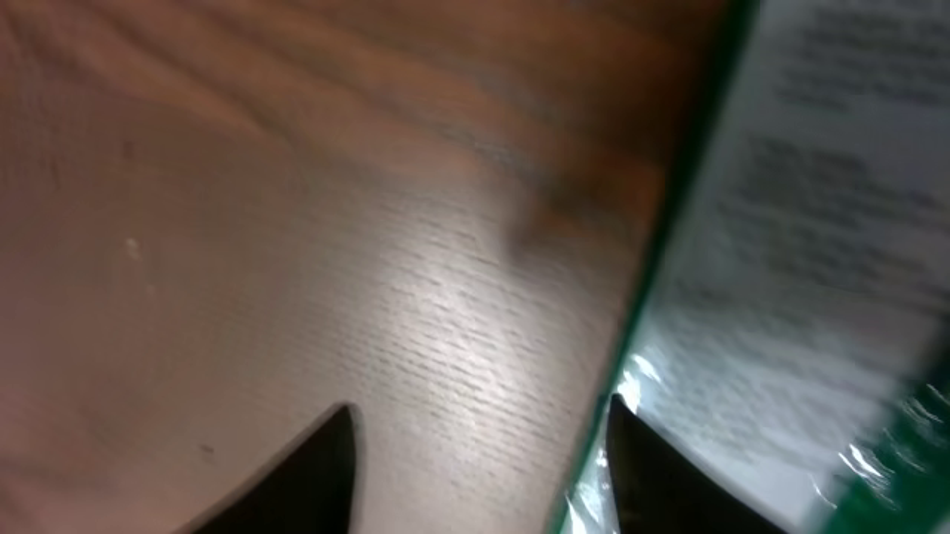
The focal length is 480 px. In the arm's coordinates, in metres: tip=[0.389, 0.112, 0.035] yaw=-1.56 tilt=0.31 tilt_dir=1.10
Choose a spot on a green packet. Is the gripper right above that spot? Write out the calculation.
Green packet: at (809, 267)
Spot straight below the gripper: (515, 344)
Offset right in the image ≈ 0.068 m
Offset up in the image ≈ 0.029 m
Image right, in the arm's axes = (cos(yaw), sin(yaw)) = (cos(-1.56), sin(-1.56)) = (0.011, -1.000)
Image up, in the arm's axes = (-sin(yaw), cos(yaw)) = (1.000, 0.011)
Move = offset right × image right + offset up × image up = 0.068 × (0.011, -1.000) + 0.029 × (1.000, 0.011) = (0.030, -0.068) m
Target = tip + move = (0.389, 0.112) + (0.030, -0.068) = (0.419, 0.044) m
Length of the move = √(0.030² + (-0.068)²) = 0.074 m
Lined up (within 0.02 m)? 0.074 ≥ 0.02, so no
